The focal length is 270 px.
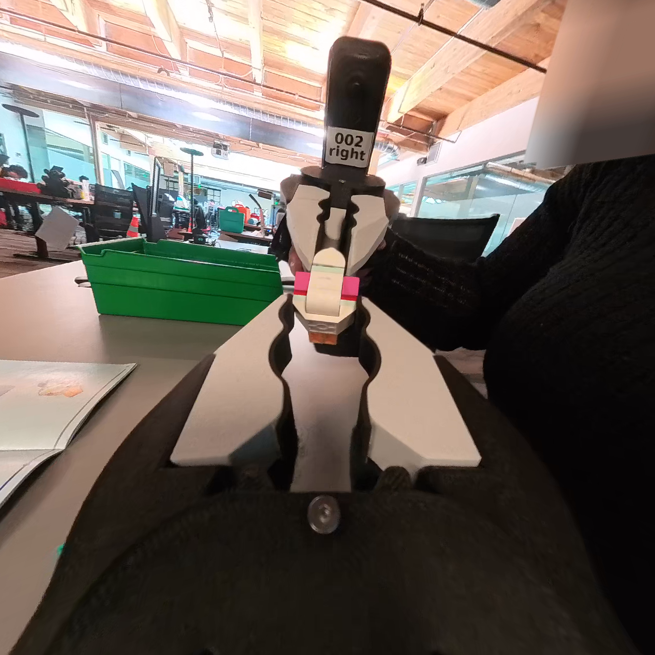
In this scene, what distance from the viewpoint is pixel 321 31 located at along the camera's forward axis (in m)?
3.514

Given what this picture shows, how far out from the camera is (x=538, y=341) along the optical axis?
214mm

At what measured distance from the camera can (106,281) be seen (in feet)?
1.314

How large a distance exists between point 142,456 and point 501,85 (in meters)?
5.811

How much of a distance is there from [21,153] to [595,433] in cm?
739.0

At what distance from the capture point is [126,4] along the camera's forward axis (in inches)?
142.78

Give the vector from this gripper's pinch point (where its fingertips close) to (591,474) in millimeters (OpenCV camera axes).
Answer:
(149, 98, 3)

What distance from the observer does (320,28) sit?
3.480 m

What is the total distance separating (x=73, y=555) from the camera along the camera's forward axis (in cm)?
4.8

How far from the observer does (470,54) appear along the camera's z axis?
316.3 cm

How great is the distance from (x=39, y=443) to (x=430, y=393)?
0.270 metres

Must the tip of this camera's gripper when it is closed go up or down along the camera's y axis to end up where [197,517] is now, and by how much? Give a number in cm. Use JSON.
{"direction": "down", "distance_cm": 4.9}

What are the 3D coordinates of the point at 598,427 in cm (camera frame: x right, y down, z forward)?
(15.6, 5.8, 15.9)

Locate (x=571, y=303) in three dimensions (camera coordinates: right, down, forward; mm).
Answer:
(178, -17, 201)

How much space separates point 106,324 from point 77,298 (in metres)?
0.138

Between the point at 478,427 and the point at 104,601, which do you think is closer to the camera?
the point at 104,601

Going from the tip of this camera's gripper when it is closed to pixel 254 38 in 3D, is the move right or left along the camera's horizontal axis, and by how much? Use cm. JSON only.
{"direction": "left", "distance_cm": 94.5}

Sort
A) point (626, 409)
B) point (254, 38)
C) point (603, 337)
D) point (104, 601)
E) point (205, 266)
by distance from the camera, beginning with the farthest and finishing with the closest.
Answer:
1. point (254, 38)
2. point (205, 266)
3. point (603, 337)
4. point (626, 409)
5. point (104, 601)

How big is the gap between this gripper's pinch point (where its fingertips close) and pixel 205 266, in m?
0.327

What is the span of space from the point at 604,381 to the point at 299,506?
20.4cm

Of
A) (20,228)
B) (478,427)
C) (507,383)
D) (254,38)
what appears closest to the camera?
(478,427)

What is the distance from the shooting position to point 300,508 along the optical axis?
51 millimetres

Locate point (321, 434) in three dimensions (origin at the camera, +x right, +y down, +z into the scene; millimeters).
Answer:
(-6, 99, 255)

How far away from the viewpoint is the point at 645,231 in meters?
0.176

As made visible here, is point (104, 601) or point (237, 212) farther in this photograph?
point (237, 212)

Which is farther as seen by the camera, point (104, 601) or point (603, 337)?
point (603, 337)

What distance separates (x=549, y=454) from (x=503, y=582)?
0.192 m
